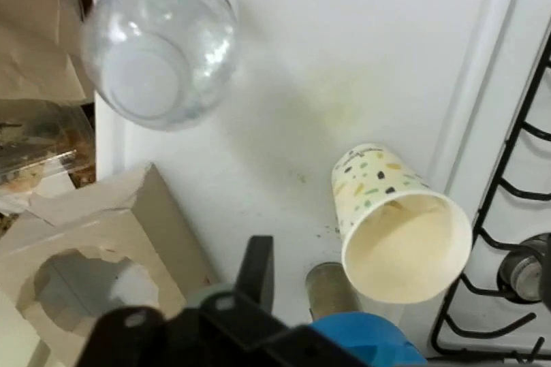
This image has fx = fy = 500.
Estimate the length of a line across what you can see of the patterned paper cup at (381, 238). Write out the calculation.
Physical size: about 8.0 cm
Edges: (349, 279), (426, 183)
Apparent size = sqrt((426 - 349)^2 + (279 - 183)^2) = 123 px
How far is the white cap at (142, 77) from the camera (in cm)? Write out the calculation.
Physical size: about 2.9 cm
Edges: (124, 117), (160, 38)
Apparent size = sqrt((160 - 124)^2 + (117 - 38)^2) = 87 px
Distance = focal length * physical size / apparent size = 500 * 2.9 / 87 = 16.7 cm
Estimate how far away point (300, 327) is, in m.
0.10
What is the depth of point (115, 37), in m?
0.17
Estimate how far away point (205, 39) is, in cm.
19.2
